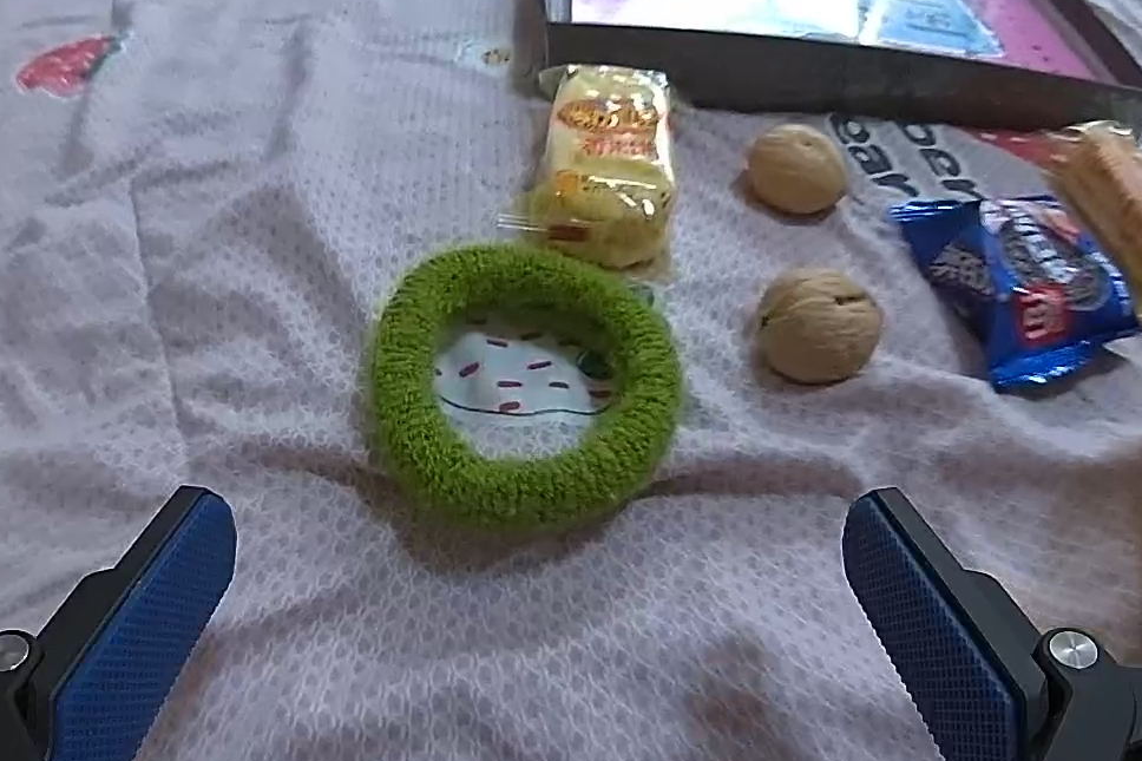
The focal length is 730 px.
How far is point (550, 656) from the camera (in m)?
0.134
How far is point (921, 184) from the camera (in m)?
0.252
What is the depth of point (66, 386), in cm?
17.8
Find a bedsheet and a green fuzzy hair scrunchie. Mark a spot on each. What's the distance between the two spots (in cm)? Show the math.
Bedsheet: at (87, 254), depth ≈ 21.0 cm
Green fuzzy hair scrunchie: at (592, 477), depth ≈ 15.0 cm
Difference in the image plane ≈ 17.1 cm
Depth difference = 21.0 − 15.0 = 6.0 cm
Straight-line distance = √(difference in the image plane² + depth difference²) = √(17.1² + 6.0²) = 18.1 cm
